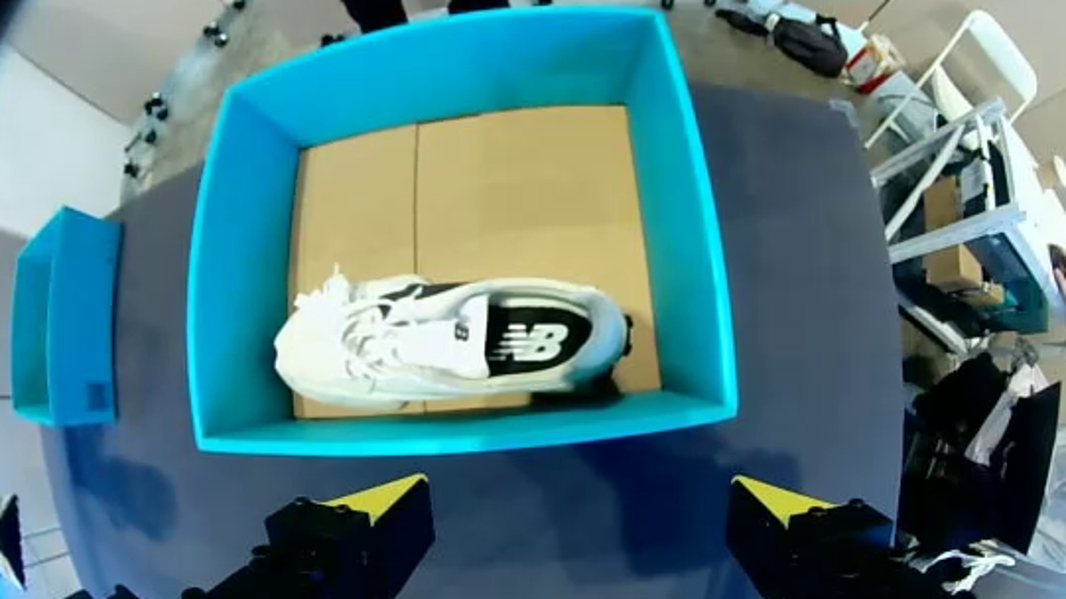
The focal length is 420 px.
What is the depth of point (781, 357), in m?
0.38
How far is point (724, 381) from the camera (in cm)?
23.0
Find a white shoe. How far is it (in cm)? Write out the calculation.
Position in the image: (454, 337)
Endpoints: (451, 401), (454, 285)
Apparent size = sqrt((454 - 451)^2 + (401 - 285)^2) = 116 px
Actual size ≈ 7.6 cm
Distance = focal length * actual size / apparent size = 420 * 7.6 / 116 = 27.5 cm
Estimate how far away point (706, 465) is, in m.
0.36
